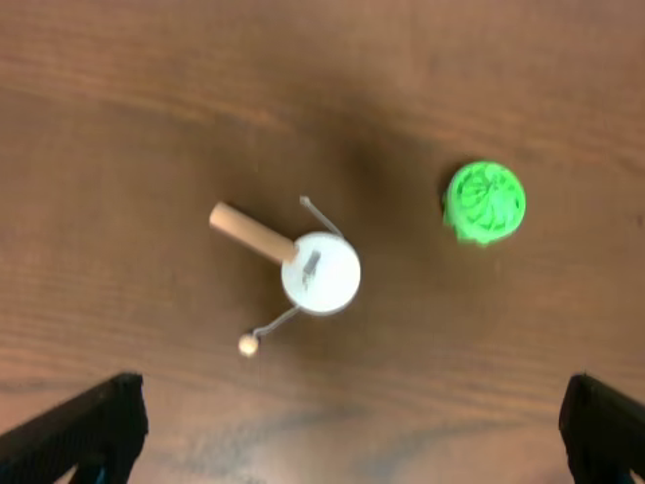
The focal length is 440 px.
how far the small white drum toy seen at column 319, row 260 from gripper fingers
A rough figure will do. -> 19 centimetres
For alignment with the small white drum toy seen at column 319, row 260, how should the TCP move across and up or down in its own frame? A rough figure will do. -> 2 centimetres left, then 6 centimetres down
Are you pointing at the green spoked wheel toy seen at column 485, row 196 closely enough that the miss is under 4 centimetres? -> No
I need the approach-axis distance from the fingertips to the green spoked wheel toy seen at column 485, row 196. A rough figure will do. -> 19 centimetres
